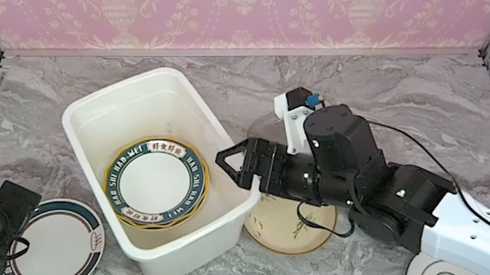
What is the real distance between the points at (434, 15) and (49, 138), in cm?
90.2
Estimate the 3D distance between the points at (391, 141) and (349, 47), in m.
0.290
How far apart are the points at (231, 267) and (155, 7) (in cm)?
59.3
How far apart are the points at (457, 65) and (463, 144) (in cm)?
23.5
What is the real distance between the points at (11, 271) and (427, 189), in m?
0.699
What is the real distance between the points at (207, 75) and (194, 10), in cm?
15.1
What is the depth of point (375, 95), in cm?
116.1
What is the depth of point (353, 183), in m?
0.560
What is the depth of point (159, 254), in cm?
73.8
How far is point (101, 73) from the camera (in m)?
1.194
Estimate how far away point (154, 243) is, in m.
0.747
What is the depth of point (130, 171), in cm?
98.4
